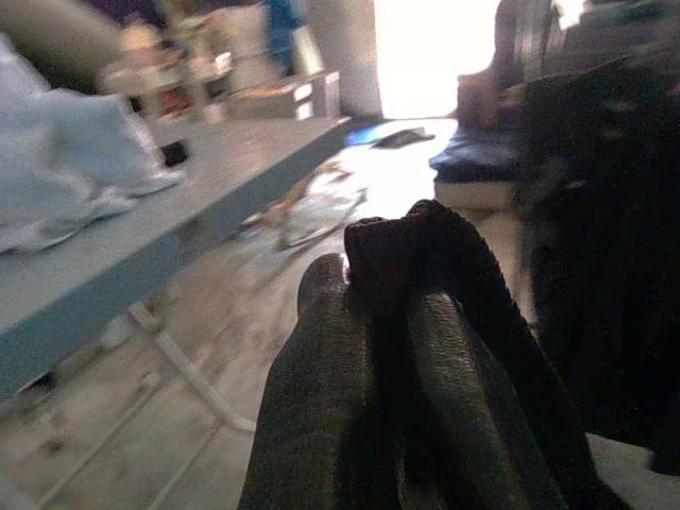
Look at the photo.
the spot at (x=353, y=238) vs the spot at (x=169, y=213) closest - the spot at (x=353, y=238)
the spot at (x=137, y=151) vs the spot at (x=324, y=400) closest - the spot at (x=324, y=400)
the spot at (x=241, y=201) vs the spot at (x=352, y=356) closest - the spot at (x=352, y=356)
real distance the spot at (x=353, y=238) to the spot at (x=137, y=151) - 391 mm
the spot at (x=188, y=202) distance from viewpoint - 396 mm
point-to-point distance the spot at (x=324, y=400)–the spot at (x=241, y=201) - 386 mm
